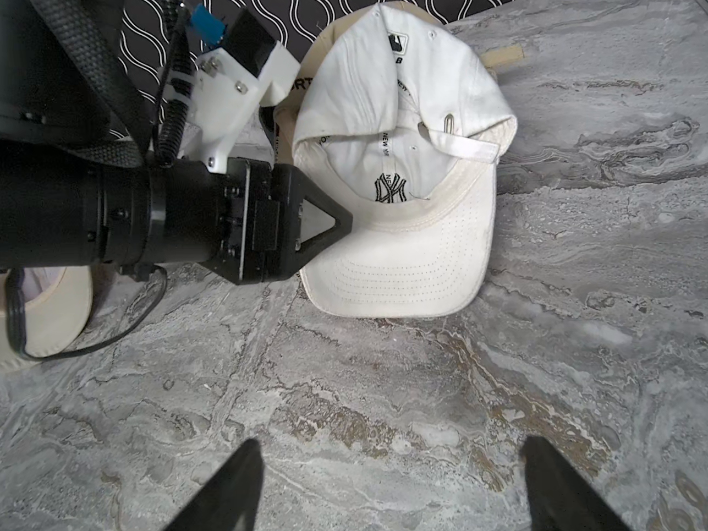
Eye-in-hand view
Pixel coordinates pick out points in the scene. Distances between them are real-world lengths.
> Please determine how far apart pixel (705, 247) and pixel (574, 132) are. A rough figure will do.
approximately 17 cm
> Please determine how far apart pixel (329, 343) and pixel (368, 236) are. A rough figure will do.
approximately 11 cm
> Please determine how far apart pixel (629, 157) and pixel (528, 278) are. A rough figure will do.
approximately 16 cm
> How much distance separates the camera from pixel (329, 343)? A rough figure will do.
approximately 38 cm
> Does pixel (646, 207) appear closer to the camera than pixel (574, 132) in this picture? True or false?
true
